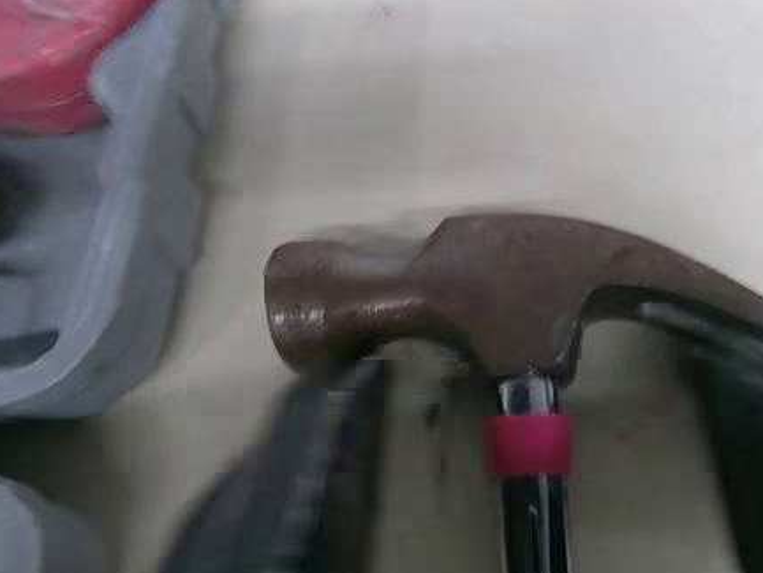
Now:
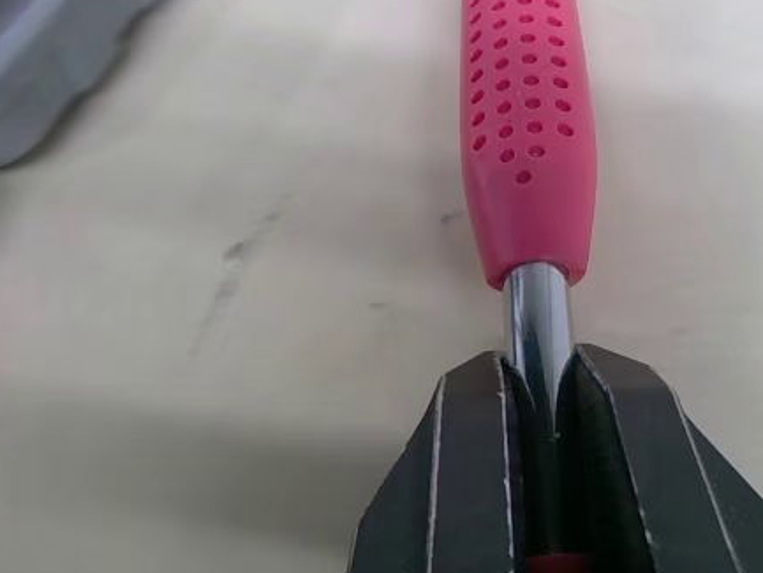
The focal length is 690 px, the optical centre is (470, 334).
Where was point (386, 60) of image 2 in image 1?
[496, 120]
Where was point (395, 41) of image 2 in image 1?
[496, 93]
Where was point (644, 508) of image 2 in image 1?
on the gripper
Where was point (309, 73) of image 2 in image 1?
[415, 160]
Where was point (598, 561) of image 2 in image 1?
on the gripper
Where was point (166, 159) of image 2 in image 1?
hidden
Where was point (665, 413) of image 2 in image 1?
on the gripper
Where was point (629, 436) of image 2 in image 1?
on the gripper
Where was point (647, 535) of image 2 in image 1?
on the gripper
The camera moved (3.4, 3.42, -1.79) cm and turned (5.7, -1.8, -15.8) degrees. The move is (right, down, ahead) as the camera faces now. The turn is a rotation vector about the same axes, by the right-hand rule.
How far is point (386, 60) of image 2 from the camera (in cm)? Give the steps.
In image 1: (496, 120)
Lens distortion: small
Corrected for the turn = (496, 120) rotated by (-5.7, 1.8, 15.8) degrees = (563, 210)
Disparity in x = 563 - 386 = 177 px
Pixels from centre = 563 - 470 = 93 px
Depth = (focal length × move right - pixels from centre × move ahead) / disparity = (690 × 3.4 - 93 × (-1.79)) / 177 = (2346 - (-166.47)) / 177 = 2512.47 / 177 = 14.2 cm
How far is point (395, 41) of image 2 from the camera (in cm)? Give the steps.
In image 1: (496, 93)
Lens distortion: small
Corrected for the turn = (496, 93) rotated by (-5.7, 1.8, 15.8) degrees = (570, 185)
Disparity in x = 570 - 395 = 175 px
Pixels from centre = 570 - 470 = 100 px
Depth = (focal length × move right - pixels from centre × move ahead) / disparity = (690 × 3.4 - 100 × (-1.79)) / 175 = (2346 - (-179)) / 175 = 2525 / 175 = 14.4 cm
